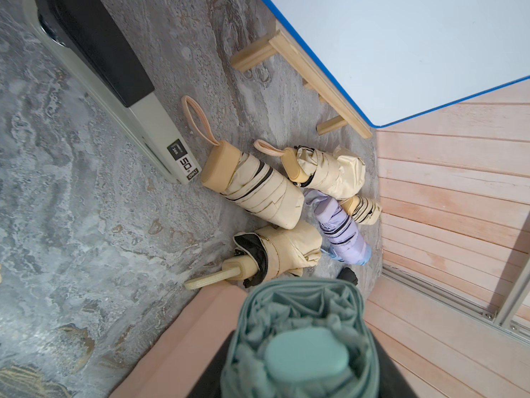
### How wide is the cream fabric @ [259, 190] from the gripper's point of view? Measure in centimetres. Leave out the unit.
6.1

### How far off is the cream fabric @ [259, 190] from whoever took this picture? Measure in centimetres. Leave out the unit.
30.2

